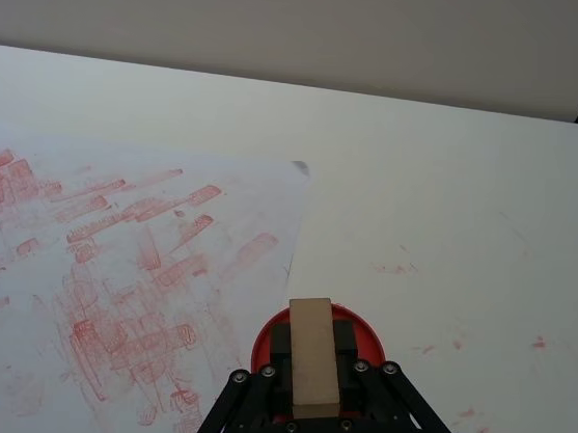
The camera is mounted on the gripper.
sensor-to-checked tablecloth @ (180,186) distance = Not in this picture.
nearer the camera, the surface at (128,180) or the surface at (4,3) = The surface at (128,180).
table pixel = (489,292)
